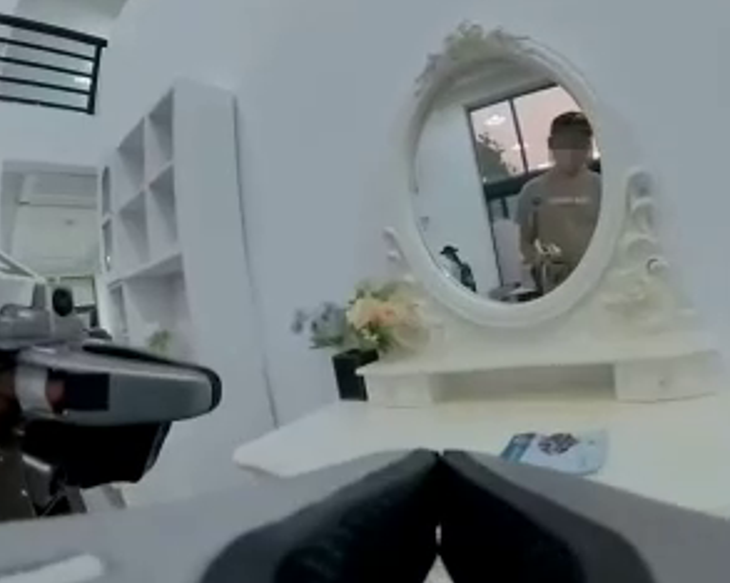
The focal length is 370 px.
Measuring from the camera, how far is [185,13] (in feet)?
5.788

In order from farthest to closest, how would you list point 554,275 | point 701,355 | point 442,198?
1. point 442,198
2. point 554,275
3. point 701,355

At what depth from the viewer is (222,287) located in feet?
4.453

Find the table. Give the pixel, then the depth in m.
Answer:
(688, 442), 0.377 m

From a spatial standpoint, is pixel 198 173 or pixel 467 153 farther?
pixel 198 173

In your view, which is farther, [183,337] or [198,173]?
[183,337]

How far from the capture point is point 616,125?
0.624 metres

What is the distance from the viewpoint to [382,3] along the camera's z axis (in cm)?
95.9

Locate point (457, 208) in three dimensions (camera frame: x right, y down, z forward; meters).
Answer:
(0.226, -0.208, 0.900)

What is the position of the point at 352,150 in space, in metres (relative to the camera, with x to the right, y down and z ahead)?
(-0.045, -0.412, 1.071)

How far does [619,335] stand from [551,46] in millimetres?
668

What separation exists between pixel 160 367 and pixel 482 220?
796mm

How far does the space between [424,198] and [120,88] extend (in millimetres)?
2719

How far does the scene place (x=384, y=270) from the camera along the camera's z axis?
1.028m

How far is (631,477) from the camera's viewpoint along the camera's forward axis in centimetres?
36.1

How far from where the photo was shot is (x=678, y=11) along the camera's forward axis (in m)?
0.500

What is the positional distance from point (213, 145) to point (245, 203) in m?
0.253

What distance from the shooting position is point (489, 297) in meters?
0.861
